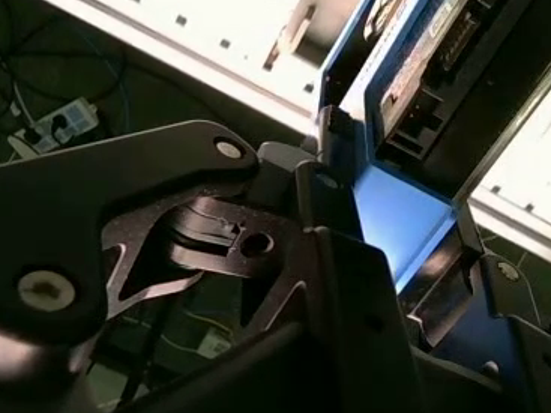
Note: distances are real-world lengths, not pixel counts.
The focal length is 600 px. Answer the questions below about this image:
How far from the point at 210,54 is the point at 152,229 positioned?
43.5 centimetres

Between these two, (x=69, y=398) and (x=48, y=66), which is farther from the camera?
(x=48, y=66)

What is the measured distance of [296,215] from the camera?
0.109m

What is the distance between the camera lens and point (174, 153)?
0.341 ft

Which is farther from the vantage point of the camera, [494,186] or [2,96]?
[2,96]

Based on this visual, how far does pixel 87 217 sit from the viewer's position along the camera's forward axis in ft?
0.275

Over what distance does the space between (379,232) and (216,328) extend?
1709 mm

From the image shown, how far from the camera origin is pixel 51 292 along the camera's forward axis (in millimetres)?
72

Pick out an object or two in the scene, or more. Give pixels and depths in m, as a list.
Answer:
- disk (446,0): 0.127 m

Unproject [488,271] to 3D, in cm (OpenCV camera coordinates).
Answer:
(4.5, 1.4, 12.0)

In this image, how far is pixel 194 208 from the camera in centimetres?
10.6

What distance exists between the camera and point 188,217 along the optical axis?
10.7 centimetres

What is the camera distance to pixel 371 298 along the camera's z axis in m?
0.087

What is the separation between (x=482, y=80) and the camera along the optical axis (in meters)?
0.120

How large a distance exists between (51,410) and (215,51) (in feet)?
1.551

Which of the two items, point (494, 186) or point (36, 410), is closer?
point (36, 410)

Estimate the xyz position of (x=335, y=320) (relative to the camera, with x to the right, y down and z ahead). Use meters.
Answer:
(0.008, 0.016, 0.081)

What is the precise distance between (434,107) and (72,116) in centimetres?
147.5
